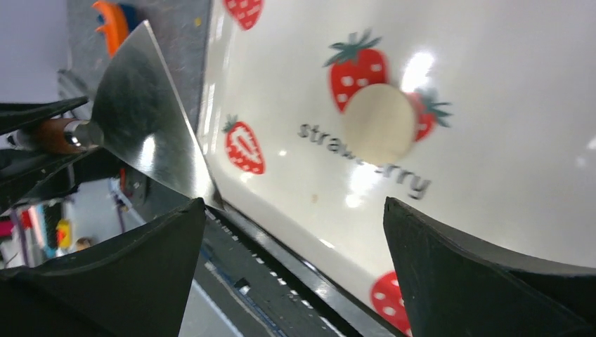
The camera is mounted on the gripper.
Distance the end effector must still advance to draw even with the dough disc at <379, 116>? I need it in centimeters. around 7.6 centimeters
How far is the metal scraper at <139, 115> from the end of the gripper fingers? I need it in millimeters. around 100 millimeters
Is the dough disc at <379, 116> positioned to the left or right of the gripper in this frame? right
